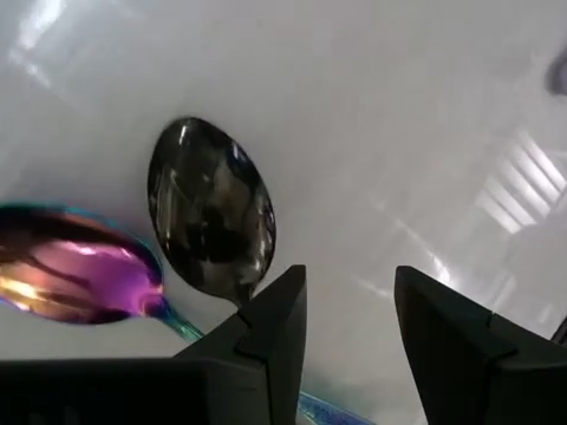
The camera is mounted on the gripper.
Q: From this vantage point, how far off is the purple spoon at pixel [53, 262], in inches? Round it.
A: About 6 in.
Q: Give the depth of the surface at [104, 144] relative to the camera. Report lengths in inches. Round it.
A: About 6 in.
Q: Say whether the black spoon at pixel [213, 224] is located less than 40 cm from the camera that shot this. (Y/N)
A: Y.
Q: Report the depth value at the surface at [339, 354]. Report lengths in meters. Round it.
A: About 0.23 m.
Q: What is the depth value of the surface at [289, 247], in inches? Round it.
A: About 8 in.
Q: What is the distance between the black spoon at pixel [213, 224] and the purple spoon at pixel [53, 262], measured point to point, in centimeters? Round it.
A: About 6 cm.
